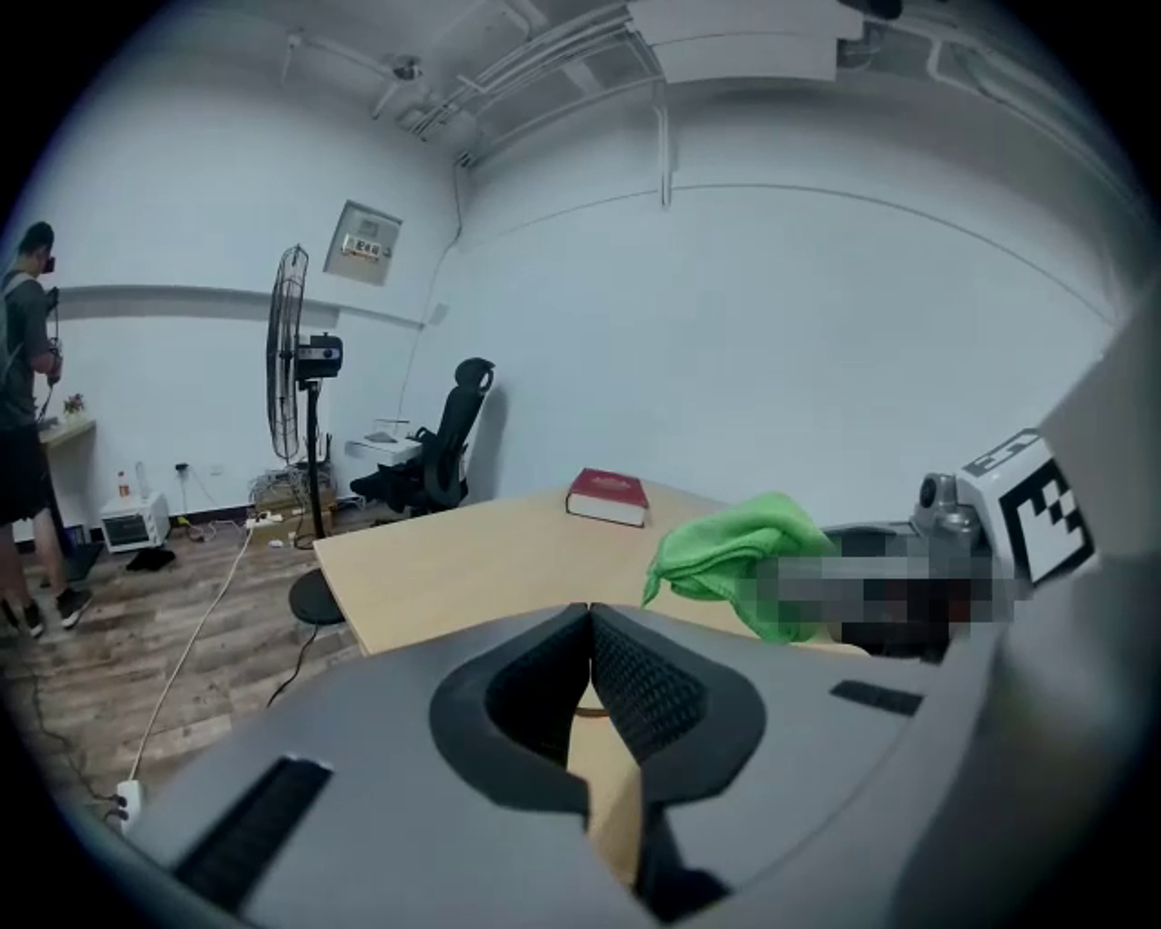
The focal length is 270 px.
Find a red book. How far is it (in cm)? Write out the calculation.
Position in the image: (599, 494)
Endpoints: (570, 489), (647, 503)
Size in pixels = sqrt((647 - 570)^2 + (503 - 489)^2) = 78 px
True size: about 17.1 cm
Distance from the camera = focal length * true size / size in pixels = 270 * 17.1 / 78 = 59.2 cm
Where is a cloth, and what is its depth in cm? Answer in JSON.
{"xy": [708, 559], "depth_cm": 14.1}
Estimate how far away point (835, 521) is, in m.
0.77
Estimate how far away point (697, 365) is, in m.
1.01
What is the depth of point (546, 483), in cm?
144.4
